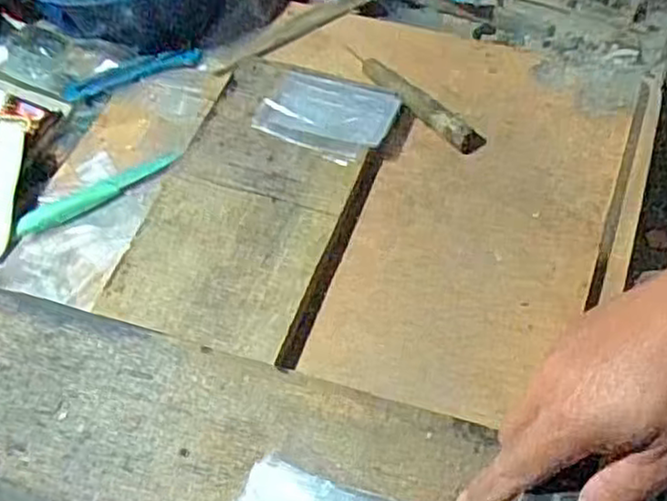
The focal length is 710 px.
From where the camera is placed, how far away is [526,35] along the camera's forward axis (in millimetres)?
786

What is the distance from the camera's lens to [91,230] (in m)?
0.653

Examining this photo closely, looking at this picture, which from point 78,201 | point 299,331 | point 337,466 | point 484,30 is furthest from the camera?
point 484,30

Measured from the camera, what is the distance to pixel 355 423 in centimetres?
49.9

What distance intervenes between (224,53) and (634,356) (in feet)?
1.909

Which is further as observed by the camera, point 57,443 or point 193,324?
point 193,324

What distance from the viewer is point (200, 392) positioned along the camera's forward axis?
51.0 centimetres

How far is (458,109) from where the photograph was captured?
0.698m

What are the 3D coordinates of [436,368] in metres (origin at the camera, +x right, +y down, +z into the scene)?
(0.082, 0.093, 0.555)

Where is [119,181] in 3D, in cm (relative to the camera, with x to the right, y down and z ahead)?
(-19.8, -6.4, 67.5)

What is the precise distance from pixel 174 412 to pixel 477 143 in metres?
0.370

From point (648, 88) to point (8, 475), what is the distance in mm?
654

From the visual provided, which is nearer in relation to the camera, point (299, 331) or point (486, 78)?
point (299, 331)

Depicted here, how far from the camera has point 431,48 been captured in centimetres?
75.0

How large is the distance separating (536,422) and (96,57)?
2.156 feet

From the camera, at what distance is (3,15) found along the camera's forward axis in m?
0.786

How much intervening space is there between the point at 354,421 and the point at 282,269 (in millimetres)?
152

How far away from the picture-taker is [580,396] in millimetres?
305

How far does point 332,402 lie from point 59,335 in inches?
8.23

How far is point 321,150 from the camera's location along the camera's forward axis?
2.165ft

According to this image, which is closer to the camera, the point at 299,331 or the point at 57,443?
the point at 57,443

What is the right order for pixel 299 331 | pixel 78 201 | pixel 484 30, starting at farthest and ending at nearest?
pixel 484 30 → pixel 78 201 → pixel 299 331

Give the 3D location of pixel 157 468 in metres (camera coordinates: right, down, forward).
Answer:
(-0.120, 0.149, 0.481)
